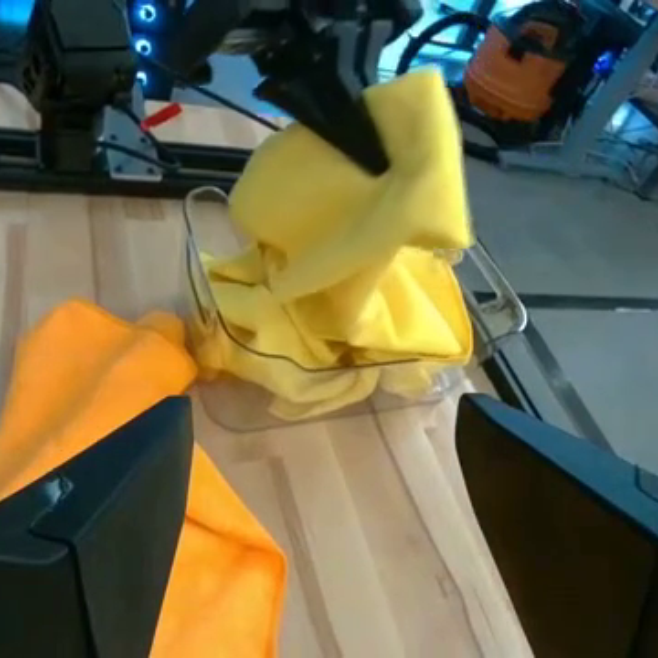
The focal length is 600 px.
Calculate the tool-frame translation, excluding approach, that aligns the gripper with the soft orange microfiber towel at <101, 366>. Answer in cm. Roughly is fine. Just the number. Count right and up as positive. [-14, -12]
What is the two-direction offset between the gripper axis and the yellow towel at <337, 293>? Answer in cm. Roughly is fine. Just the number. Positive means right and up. [2, -6]
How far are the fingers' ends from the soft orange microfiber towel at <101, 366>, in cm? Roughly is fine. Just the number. 33
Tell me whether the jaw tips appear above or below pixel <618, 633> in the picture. above
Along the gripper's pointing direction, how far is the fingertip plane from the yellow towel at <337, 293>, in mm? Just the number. 277
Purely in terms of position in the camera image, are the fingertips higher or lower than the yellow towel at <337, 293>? lower
